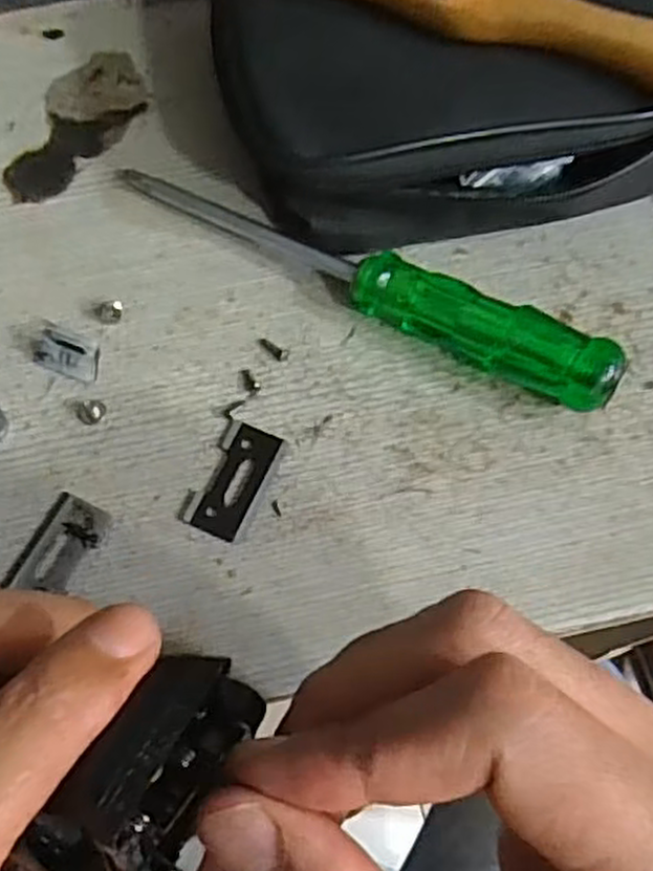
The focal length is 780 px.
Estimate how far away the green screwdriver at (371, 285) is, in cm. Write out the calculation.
Edges: (116, 170), (617, 387)
Physical span across the view ≈ 19.2 cm
Apparent span = sqrt((617 - 116)^2 + (387 - 170)^2) = 546 px
Depth = focal length * physical span / apparent span = 780 * 19.2 / 546 = 27.4 cm
